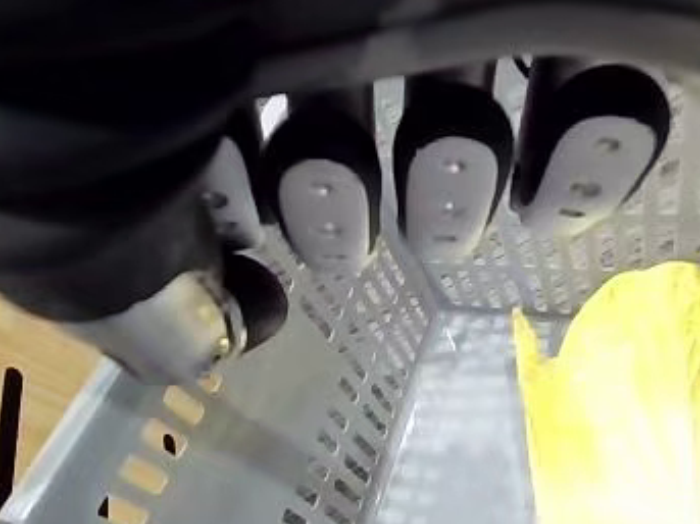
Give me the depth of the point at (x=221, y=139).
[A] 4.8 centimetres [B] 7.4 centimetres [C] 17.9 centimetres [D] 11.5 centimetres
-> [B]
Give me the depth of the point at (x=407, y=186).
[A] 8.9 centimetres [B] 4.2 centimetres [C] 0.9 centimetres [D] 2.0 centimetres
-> [A]
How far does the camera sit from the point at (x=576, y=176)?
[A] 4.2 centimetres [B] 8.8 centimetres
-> [B]
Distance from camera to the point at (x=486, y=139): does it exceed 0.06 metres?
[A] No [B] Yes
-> [B]
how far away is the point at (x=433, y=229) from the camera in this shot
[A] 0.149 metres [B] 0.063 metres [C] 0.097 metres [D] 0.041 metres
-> [C]
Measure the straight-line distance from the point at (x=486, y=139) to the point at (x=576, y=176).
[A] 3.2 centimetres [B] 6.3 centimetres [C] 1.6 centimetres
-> [C]
